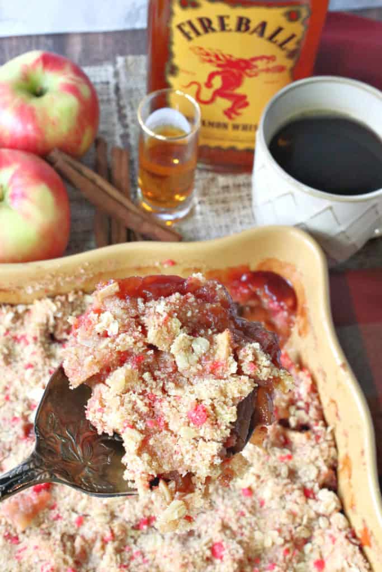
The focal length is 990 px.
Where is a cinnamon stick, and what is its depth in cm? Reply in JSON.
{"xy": [110, 198], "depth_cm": 52.7}
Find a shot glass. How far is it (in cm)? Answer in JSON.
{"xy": [167, 152], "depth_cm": 52.2}
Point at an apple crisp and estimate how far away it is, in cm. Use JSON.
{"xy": [173, 384], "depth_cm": 40.1}
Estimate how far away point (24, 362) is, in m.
0.472
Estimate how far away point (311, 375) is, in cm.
48.2
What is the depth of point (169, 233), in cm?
52.7
